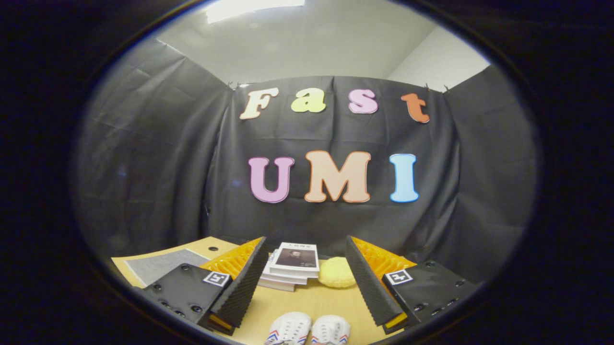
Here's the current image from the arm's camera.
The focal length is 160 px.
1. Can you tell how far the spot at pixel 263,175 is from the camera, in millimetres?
986 mm
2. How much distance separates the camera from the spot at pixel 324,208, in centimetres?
88.4 cm
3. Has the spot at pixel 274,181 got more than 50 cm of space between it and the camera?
yep
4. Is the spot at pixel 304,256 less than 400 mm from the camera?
nope
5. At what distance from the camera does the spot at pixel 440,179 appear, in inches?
27.8 in
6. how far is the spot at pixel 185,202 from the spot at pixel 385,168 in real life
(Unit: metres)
1.300 m
